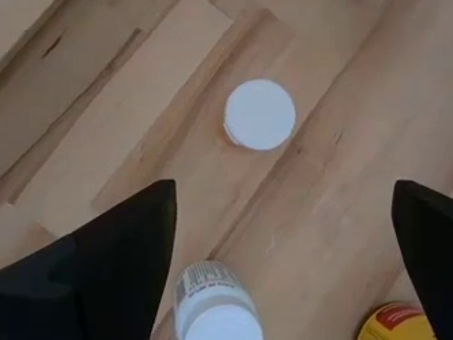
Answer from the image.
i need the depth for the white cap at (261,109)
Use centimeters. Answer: The depth is 27.8 cm.
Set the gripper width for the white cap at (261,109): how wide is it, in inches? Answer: Looks like 1.8 in.
